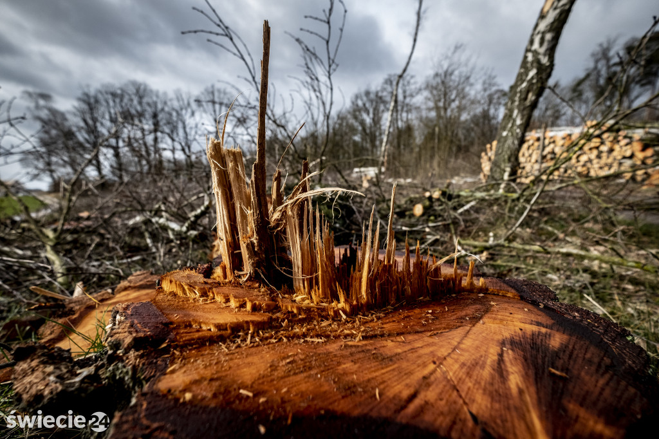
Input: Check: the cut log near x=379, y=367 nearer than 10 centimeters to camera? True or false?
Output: false
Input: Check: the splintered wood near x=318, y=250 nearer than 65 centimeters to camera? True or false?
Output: true
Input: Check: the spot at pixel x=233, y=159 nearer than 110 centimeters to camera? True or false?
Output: true
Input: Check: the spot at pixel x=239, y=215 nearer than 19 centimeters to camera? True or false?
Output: false
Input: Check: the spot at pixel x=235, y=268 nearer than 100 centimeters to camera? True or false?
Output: true
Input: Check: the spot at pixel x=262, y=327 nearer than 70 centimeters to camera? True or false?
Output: true
